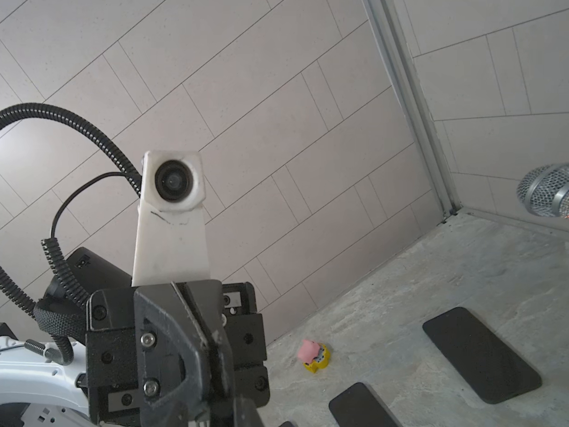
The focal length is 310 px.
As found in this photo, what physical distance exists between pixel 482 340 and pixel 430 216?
37.8cm

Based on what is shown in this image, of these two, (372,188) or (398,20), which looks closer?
(398,20)

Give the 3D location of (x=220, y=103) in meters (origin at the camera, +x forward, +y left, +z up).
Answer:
(0.627, 0.135, 0.207)

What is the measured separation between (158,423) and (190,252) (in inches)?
3.44

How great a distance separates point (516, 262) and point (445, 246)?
0.12 meters

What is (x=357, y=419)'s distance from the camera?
1.656 ft

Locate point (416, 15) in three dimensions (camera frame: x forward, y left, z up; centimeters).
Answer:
(65.4, -22.2, 32.7)

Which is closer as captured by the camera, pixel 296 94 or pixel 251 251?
pixel 296 94

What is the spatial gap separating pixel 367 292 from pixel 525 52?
44.3cm

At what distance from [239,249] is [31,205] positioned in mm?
458

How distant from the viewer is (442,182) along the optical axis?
2.693 ft

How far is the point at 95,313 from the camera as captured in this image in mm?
148

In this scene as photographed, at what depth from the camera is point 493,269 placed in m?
0.65

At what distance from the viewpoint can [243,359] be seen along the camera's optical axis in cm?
17.9

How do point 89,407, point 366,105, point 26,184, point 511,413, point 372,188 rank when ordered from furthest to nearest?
point 372,188 → point 366,105 → point 26,184 → point 511,413 → point 89,407

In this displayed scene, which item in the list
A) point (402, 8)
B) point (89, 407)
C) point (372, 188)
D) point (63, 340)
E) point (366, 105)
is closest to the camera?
point (89, 407)

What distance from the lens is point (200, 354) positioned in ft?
0.35

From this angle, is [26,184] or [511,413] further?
[26,184]

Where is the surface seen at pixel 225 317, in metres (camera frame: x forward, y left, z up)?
(0.184, 0.038, -0.061)

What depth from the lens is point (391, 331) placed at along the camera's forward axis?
0.62m

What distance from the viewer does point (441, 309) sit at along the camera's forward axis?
2.038 feet

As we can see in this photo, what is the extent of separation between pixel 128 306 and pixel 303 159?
0.61 m

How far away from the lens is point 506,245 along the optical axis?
68.0cm
